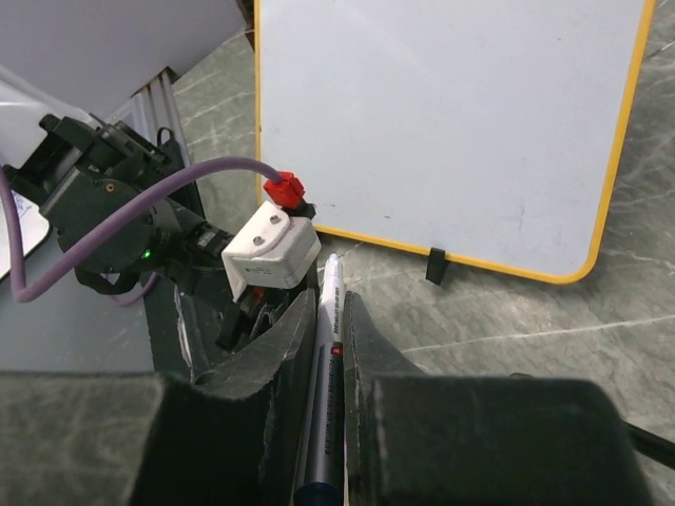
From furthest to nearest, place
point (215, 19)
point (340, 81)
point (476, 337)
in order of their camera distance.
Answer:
point (215, 19) > point (340, 81) > point (476, 337)

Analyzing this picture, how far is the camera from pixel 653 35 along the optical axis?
39.1cm

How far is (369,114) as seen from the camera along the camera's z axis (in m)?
0.38

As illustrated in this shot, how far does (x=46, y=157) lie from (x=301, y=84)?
0.23 m

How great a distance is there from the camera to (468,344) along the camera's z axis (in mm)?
359

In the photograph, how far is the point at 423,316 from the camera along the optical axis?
38.5cm

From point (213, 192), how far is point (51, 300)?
1.079 feet

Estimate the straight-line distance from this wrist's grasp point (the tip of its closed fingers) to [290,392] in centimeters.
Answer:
6.6

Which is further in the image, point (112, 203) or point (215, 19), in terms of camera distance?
point (215, 19)

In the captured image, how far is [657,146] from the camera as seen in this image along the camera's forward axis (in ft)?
1.16

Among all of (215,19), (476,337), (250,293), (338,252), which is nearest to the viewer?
(250,293)

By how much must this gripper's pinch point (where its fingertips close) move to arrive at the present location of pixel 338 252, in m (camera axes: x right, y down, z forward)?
(-0.003, -0.016, 0.303)

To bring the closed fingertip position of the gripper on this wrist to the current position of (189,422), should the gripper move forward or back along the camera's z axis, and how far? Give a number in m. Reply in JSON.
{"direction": "back", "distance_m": 0.109}

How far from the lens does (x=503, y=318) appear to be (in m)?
0.35

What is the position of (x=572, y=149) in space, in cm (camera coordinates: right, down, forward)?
(16.2, -7.3, 29.5)

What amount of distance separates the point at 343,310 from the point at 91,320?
57.4cm

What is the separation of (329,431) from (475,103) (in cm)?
29.7

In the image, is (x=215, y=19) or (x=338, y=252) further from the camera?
(x=215, y=19)

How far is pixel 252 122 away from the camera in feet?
1.97

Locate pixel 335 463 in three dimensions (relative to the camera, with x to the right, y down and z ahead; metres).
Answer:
(-0.002, 0.047, 0.091)

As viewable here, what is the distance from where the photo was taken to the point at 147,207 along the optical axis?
0.22 meters

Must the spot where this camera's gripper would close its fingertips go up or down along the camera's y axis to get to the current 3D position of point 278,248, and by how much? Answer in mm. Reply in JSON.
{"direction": "up", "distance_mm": 20}

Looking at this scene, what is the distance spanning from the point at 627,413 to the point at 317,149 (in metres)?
0.34

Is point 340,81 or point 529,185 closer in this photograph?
point 529,185

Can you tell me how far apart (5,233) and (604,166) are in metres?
0.95

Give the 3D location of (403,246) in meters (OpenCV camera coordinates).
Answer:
(0.054, -0.004, 0.389)

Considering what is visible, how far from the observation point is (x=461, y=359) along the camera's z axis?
1.170 feet
